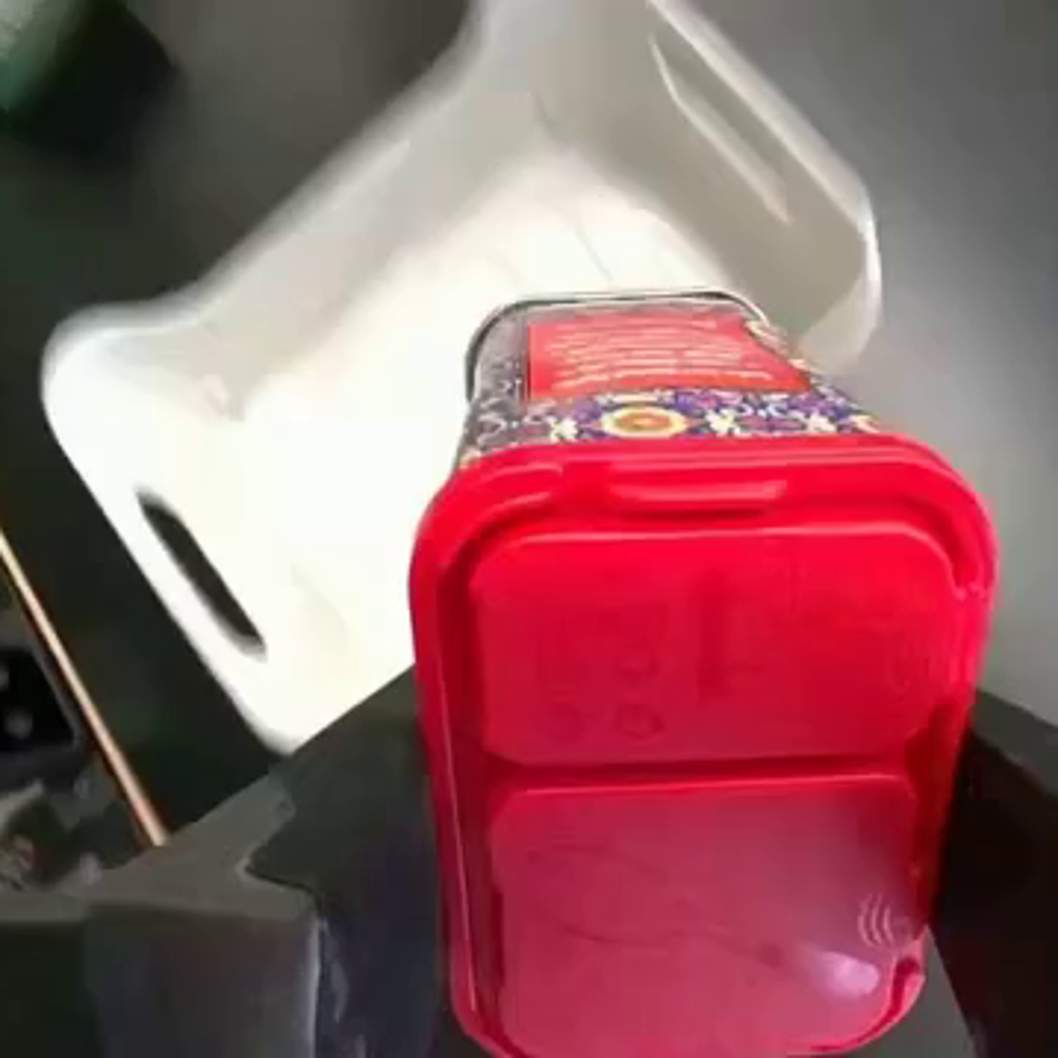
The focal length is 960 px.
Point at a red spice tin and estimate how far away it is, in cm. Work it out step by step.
Pixel: (702, 567)
Endpoints: (418, 679), (972, 669)
Span in the image = √((972 - 418)² + (679 - 669)²) = 554 px
Physical span ≈ 4.5 cm
Depth = focal length · physical span / span in the image = 960 · 4.5 / 554 = 7.8 cm
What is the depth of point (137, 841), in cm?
32.4
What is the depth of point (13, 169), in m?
0.362
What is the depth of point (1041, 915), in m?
0.072
